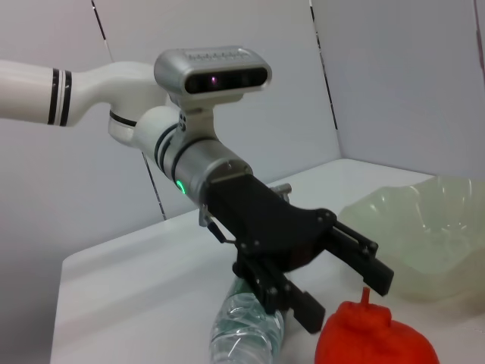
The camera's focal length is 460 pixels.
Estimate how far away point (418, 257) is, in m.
0.512
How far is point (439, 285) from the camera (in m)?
0.410
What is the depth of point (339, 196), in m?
0.785
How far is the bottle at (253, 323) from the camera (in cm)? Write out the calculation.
Real size ≈ 6.0 cm
Opposite edges: (215, 319), (283, 327)
Size in the image = sqrt((283 - 215)^2 + (327 - 319)^2) = 68 px
Distance = focal length * real size / size in the image = 460 * 6.0 / 68 = 40.6 cm
